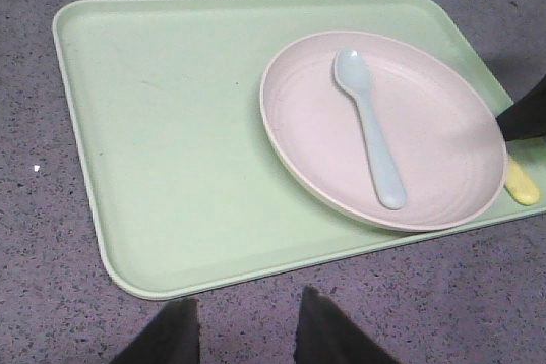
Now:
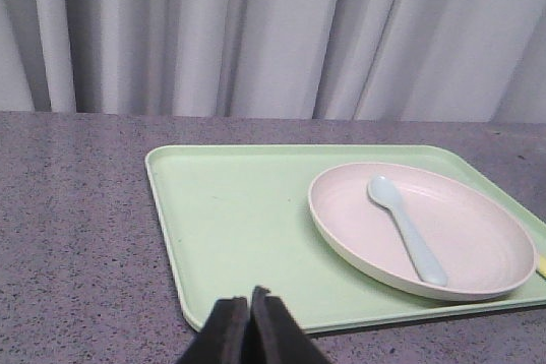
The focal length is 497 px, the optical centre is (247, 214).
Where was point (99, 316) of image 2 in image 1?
[5, 269]
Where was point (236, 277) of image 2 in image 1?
[169, 207]
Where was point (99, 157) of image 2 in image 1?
out of view
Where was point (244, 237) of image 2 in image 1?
[180, 144]
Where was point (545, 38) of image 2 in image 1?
out of view
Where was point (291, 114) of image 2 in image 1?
out of view
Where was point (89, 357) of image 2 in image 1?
out of view
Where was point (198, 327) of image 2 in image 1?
[121, 287]
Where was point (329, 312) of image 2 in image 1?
[272, 247]
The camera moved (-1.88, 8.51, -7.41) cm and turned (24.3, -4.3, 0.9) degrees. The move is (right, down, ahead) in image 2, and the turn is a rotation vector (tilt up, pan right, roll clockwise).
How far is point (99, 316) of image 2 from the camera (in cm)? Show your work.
In image 1: (5, 269)
Lens distortion: small
Without the rotation = (5, 269) rotated by (-24.3, 4.3, -0.9) degrees = (20, 506)
Disparity in y = 506 - 316 = 190 px
Pixels from centre = 506 - 214 = 292 px
Depth = (focal length * move down - pixels from centre * move ahead) / disparity = (497 * 8.51 - 292 * (-7.41)) / 190 = (4229.47 - (-2163.72)) / 190 = 6393.19 / 190 = 33.6 cm
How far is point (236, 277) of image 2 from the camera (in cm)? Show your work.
In image 1: (169, 207)
Lens distortion: small
Without the rotation = (169, 207) rotated by (-24.3, 4.3, -0.9) degrees = (204, 430)
Disparity in y = 430 - 277 = 153 px
Pixels from centre = 430 - 214 = 216 px
Depth = (focal length * move down - pixels from centre * move ahead) / disparity = (497 * 8.51 - 216 * (-7.41)) / 153 = (4229.47 - (-1600.56)) / 153 = 5830.03 / 153 = 38.1 cm
